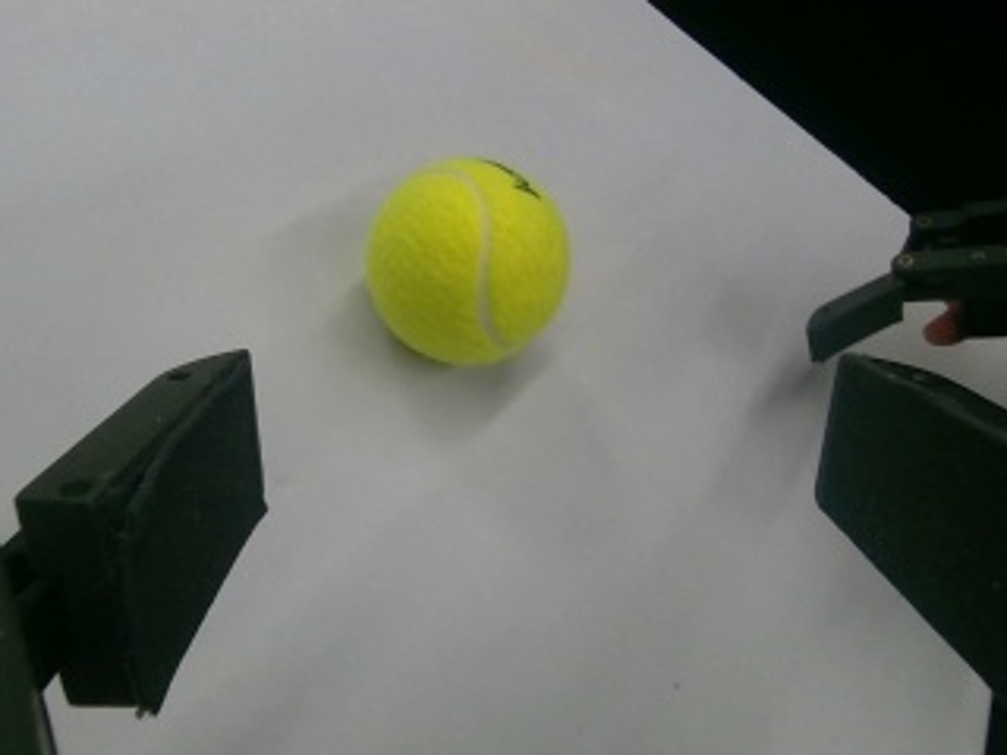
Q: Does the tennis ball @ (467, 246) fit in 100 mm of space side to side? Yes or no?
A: yes
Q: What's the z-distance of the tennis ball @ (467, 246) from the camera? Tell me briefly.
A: Approximately 195 mm.
